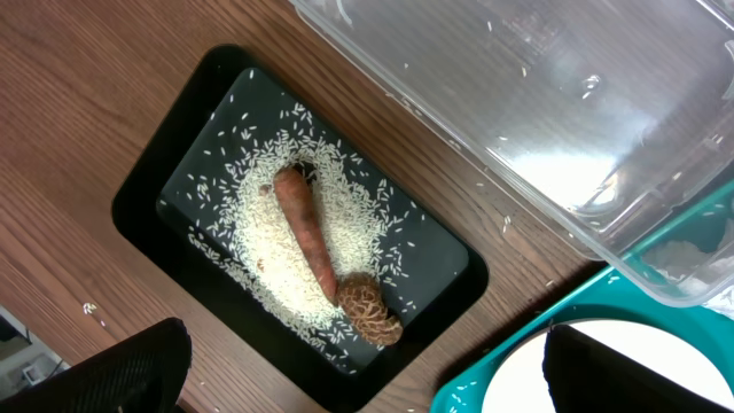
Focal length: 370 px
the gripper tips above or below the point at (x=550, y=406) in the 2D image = above
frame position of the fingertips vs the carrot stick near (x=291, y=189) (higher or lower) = lower
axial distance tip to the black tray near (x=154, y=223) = 23.2 centimeters
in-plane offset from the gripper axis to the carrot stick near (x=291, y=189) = left by 6.0 centimeters; down by 4.5 centimeters
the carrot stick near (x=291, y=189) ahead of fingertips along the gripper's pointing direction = 20.1 centimeters
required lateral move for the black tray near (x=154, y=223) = left
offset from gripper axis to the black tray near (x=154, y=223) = left by 19.9 centimeters; down by 9.2 centimeters
